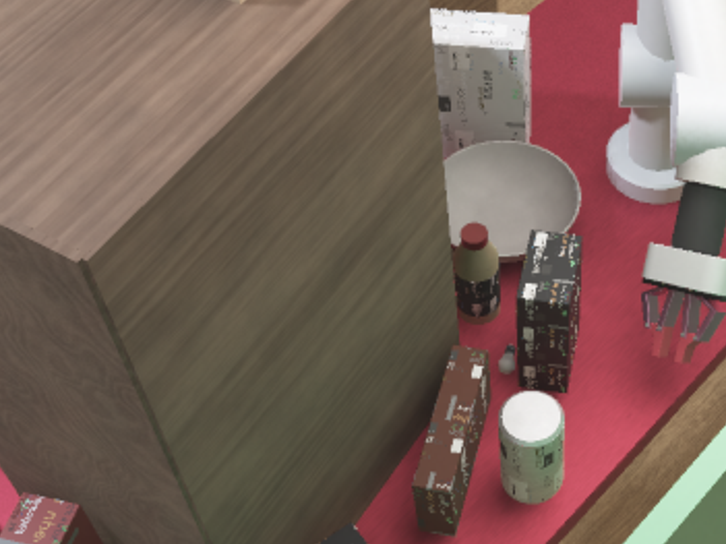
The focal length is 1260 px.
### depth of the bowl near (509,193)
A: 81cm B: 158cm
B: 158cm

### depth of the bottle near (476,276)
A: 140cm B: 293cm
A: 140cm

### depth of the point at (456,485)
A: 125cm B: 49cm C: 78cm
A: 125cm

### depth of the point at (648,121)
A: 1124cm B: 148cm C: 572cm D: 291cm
B: 148cm

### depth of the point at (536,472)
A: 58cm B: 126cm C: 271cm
B: 126cm

